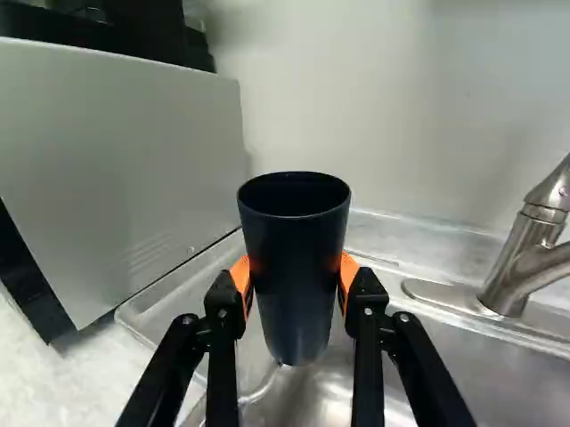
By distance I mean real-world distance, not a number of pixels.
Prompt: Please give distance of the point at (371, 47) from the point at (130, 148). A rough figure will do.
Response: approx. 39 cm

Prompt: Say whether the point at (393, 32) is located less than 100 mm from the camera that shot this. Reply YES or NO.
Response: NO

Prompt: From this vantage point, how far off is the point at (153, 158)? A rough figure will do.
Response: approx. 28 cm

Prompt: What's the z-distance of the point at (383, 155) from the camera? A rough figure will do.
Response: approx. 40 cm

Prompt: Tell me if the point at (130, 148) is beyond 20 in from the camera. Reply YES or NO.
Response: NO

